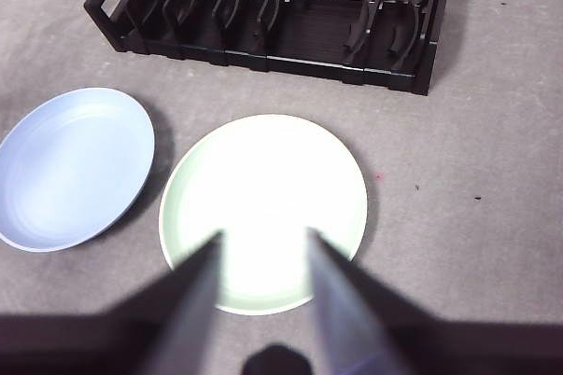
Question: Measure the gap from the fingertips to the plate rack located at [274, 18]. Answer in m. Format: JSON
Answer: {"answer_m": 0.416}

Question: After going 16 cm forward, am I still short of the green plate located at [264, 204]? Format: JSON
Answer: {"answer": true}

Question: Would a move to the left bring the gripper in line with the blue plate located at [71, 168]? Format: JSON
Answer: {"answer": true}

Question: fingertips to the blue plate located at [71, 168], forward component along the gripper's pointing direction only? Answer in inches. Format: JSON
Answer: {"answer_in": 13.1}

